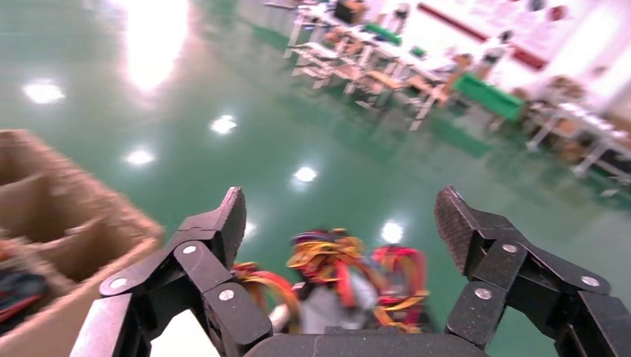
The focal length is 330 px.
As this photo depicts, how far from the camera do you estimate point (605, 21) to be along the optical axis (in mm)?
4510

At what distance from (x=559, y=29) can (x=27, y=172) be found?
249.71 inches

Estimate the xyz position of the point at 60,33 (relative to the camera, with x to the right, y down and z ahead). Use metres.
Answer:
(-1.772, -1.023, 2.215)

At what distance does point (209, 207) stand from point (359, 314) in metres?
1.471

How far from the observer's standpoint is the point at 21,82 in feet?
5.670

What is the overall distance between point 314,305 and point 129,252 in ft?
0.766

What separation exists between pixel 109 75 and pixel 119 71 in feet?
0.333

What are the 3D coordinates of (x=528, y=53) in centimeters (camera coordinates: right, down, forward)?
(331.1, -202.6, 504.6)

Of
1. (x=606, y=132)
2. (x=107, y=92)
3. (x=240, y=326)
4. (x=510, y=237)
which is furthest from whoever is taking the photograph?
(x=606, y=132)

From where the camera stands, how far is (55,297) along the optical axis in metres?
0.315

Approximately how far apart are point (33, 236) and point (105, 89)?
1.954 meters

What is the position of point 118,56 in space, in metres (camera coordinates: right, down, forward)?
(-1.443, -0.908, 2.330)

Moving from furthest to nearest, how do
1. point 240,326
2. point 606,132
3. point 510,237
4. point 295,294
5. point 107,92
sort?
point 606,132 > point 107,92 > point 295,294 > point 510,237 > point 240,326

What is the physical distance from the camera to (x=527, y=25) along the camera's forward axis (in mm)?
4938

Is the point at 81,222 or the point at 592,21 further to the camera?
the point at 592,21

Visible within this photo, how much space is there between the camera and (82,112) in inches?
69.97

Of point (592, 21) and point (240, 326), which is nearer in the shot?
point (240, 326)

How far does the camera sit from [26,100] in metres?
1.654

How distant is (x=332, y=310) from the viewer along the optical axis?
1.180ft

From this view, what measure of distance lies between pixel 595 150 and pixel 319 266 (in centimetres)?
597.5

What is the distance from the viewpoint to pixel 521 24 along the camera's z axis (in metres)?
4.967

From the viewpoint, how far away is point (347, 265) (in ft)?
1.233
